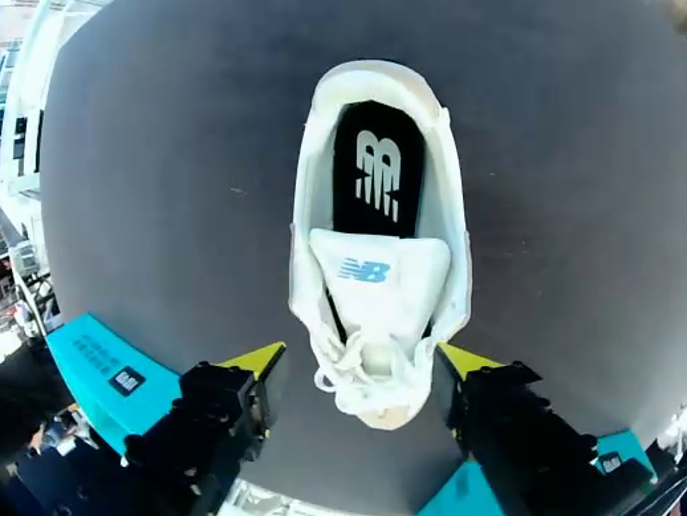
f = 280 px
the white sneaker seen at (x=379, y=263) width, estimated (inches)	3.6
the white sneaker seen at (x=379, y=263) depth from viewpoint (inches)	5.1
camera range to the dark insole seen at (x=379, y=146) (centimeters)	17.1
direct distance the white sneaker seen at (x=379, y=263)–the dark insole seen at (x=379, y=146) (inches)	3.2
